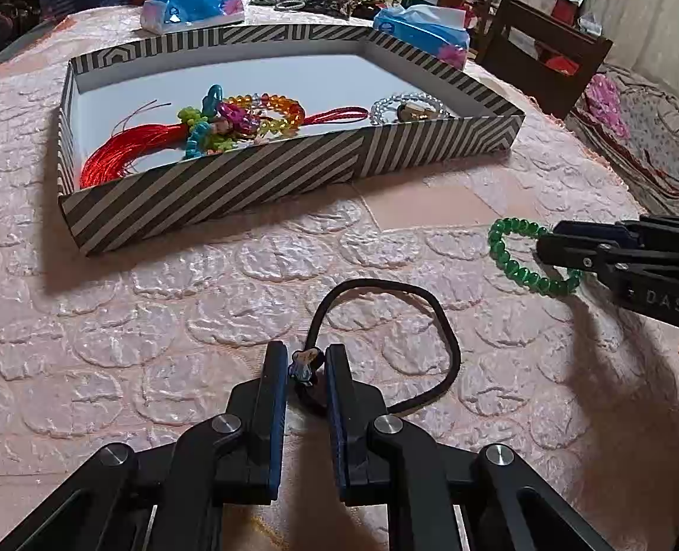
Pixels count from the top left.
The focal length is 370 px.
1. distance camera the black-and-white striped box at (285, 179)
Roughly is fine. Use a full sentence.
The black-and-white striped box at (285, 179) lies at roughly 0.17 m from the camera.
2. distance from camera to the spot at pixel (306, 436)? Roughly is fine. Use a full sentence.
The spot at pixel (306, 436) has a depth from the camera of 0.11 m.
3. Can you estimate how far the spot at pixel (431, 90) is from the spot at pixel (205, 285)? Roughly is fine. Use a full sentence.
The vector from the spot at pixel (205, 285) to the spot at pixel (431, 90) has a length of 0.30 m.
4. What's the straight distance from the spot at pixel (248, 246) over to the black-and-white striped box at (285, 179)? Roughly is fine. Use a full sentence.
The spot at pixel (248, 246) and the black-and-white striped box at (285, 179) sit about 0.04 m from each other.
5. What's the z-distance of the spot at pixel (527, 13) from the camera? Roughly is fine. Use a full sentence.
The scene depth at the spot at pixel (527, 13) is 0.73 m.
